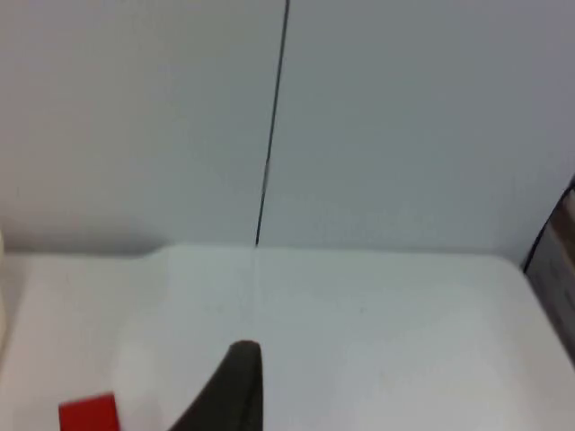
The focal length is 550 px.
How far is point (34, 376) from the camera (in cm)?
55.5
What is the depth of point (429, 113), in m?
0.610
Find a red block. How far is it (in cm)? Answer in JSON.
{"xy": [88, 415], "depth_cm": 48.2}
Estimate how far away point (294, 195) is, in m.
0.684
